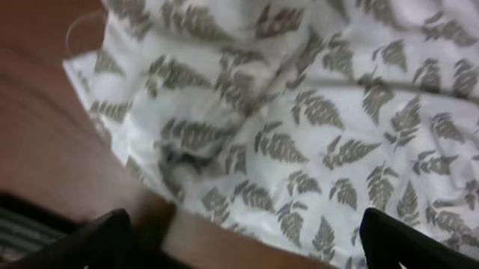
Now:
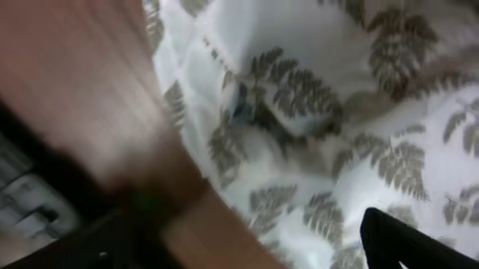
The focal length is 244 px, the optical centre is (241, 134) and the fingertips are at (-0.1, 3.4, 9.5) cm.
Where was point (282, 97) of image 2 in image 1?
[186, 142]
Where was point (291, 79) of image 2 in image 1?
[186, 130]
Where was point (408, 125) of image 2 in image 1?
[265, 126]
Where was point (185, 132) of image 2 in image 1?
[147, 180]
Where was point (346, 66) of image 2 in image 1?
[215, 110]
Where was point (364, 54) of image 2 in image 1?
[221, 100]
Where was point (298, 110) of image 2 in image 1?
[198, 145]
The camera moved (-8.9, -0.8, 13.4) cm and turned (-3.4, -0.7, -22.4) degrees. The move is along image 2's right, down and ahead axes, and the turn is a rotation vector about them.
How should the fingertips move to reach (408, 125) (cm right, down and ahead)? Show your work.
Match in image 1: (265, 126)
Lens distortion: small
Corrected for the turn = (265, 126) rotated by (3.4, 0.7, 22.4) degrees = (272, 122)
Disparity in x = 272 − 408 = -136 px
Pixels from centre = 272 − 241 = 31 px
Depth = (focal length × move right − pixels from centre × move ahead) / disparity = (244 × (-8.9) − 31 × 13.4) / (-136) = (-2171.6 − 415.4) / (-136) = -2587 / (-136) = 19.0 cm
Right of the camera = (x − centre x) × depth / focal length = (408 − 241) × 19.0 / 244 = 13.0 cm
Down from the camera = (y − centre y) × depth / focal length = (125 − 134) × 19.0 / 244 = -0.7 cm
From the fingertips = (right, down, depth) − fingertips = (13.0, -0.7, 19.0) − (-0.1, 3.4, 9.5) = (13.1, -4.1, 9.5) cm
Would the fingertips close on that exact spot? no
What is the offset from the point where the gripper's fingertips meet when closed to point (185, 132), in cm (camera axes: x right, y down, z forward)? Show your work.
Match in image 1: (147, 180)
Lens distortion: small
Corrected for the turn = (147, 180) rotated by (3.4, 0.7, 22.4) degrees = (143, 127)
Disparity in x = 143 − 185 = -42 px
Pixels from centre = 143 − 241 = -98 px
Depth = (focal length × move right − pixels from centre × move ahead) / disparity = (244 × (-8.9) − (-98) × 13.4) / (-42) = (-2171.6 − (-1313.2)) / (-42) = -858.4 / (-42) = 20.4 cm
Right of the camera = (x − centre x) × depth / focal length = (185 − 241) × 20.4 / 244 = -4.7 cm
Down from the camera = (y − centre y) × depth / focal length = (132 − 134) × 20.4 / 244 = -0.2 cm
From the fingertips = (right, down, depth) − fingertips = (-4.7, -0.2, 20.4) − (-0.1, 3.4, 9.5) = (-4.6, -3.6, 10.9) cm
Would the fingertips close on that exact spot? no
